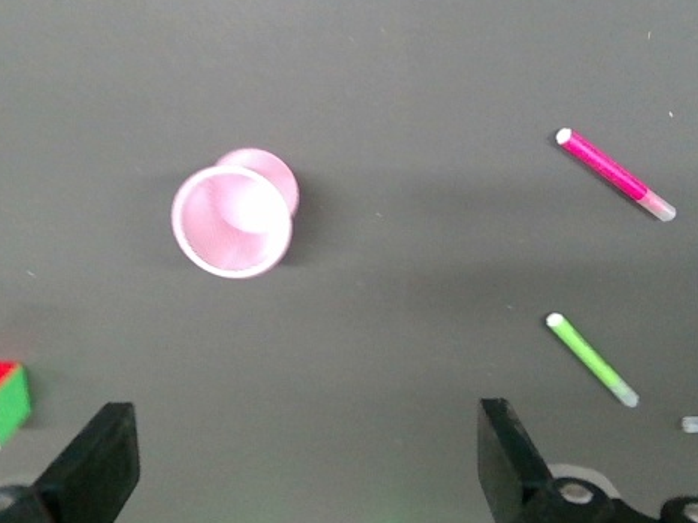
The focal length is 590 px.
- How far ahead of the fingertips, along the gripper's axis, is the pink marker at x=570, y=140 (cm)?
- Approx. 35.8 centimetres.
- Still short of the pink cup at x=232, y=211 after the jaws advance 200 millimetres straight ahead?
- Yes.
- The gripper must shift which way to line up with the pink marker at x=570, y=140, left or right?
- Going by the photo, right.
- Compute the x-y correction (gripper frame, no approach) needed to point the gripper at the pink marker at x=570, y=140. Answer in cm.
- The gripper should go 20.7 centimetres to the right and 10.0 centimetres up.
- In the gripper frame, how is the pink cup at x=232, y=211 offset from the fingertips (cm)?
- The fingertips will meet the pink cup at x=232, y=211 after a gripper-frame move of 9.6 centimetres to the left, 3.6 centimetres up and 38.2 centimetres forward.
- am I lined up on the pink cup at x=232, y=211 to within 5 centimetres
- No.
